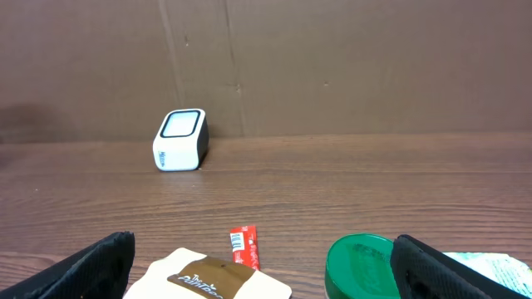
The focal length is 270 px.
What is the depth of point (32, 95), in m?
0.72
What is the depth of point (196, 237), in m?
0.36
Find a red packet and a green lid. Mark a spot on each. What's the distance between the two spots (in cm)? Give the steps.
Red packet: pixel (244, 232), depth ≈ 35.0 cm
Green lid: pixel (359, 275), depth ≈ 18.9 cm
Difference in the image plane ≈ 9.4 cm
Depth difference = 35.0 - 18.9 = 16.1 cm
Distance = √(difference in the image plane² + depth difference²) = √(9.4² + 16.1²) = 18.6 cm
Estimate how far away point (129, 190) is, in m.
0.48
